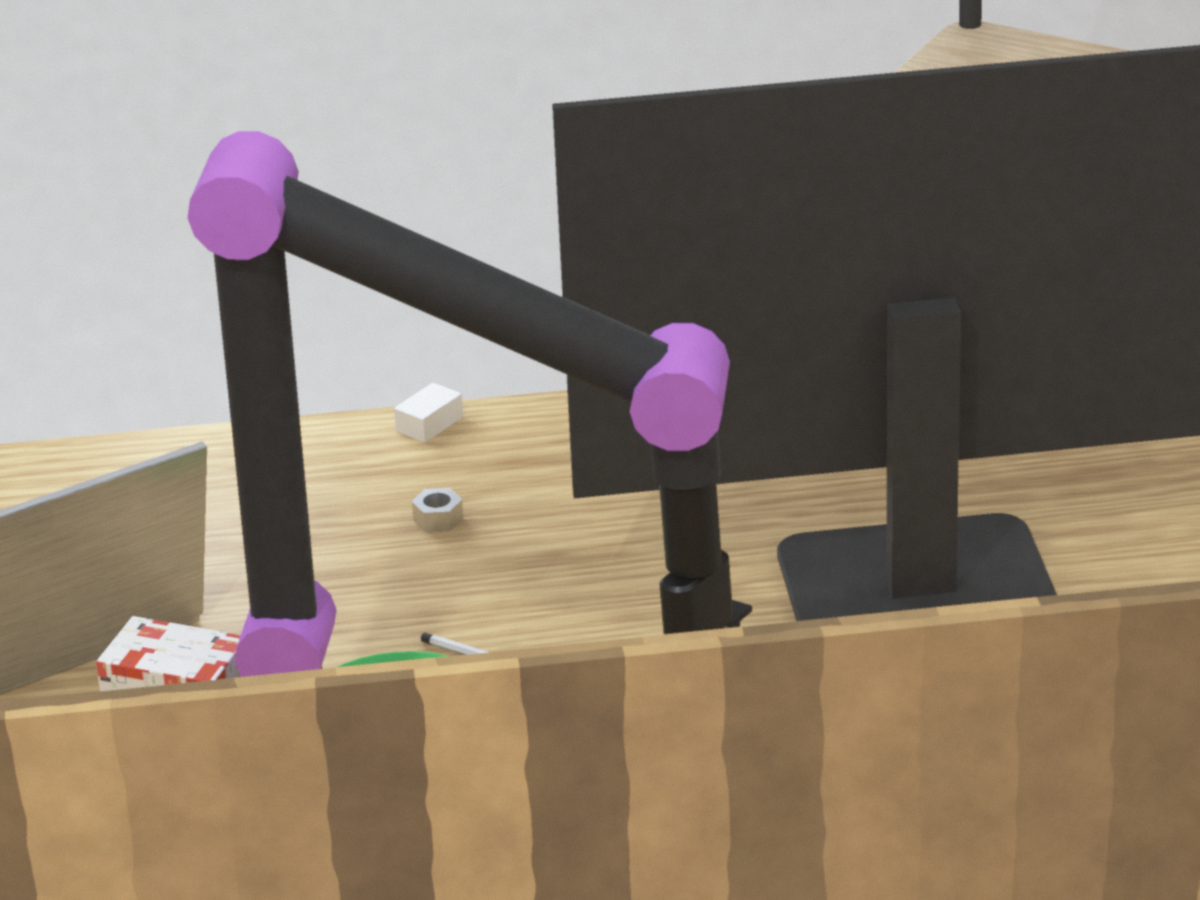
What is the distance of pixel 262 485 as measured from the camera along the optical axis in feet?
8.075

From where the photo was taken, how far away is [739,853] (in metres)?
2.286

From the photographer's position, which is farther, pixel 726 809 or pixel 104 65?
pixel 104 65

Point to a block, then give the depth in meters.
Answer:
(428, 412), 3.143 meters

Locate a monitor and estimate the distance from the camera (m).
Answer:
(899,290), 2.762 m

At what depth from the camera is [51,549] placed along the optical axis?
2753 millimetres

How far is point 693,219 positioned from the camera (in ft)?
8.876

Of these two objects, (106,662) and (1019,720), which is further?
(106,662)

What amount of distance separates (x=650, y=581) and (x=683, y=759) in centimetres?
70.7

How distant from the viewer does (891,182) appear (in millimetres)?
2710

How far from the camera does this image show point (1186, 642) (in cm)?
223.8

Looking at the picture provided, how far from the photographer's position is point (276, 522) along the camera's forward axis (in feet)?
8.131

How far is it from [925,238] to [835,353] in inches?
4.81

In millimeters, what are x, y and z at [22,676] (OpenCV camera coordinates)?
(-476, 187, 2838)

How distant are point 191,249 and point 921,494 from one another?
2134mm

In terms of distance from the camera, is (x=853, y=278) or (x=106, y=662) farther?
(x=853, y=278)

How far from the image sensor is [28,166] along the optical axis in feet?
16.447

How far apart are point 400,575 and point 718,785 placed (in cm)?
76.1

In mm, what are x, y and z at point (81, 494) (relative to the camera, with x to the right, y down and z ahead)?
(-411, 35, 2729)
